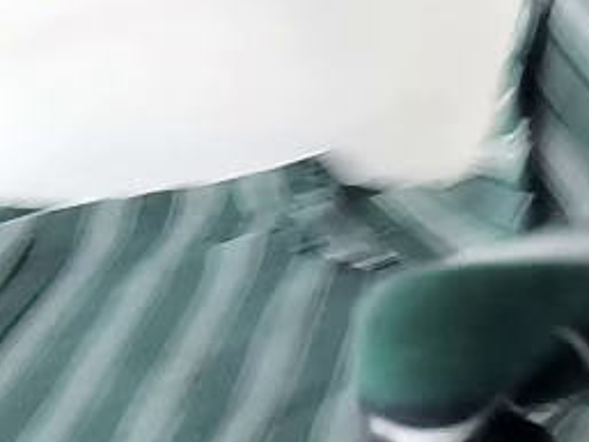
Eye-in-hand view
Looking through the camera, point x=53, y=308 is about 31 centimeters away.
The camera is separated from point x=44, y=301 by 31 centimeters.
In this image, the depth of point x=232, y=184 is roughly 35 centimeters.
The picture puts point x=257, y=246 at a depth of 31 centimeters.
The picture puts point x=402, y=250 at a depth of 28 centimeters.
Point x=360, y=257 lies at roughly 28 centimeters from the camera.
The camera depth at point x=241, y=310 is 28 centimeters.
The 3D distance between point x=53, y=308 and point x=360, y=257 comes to 13 centimeters.
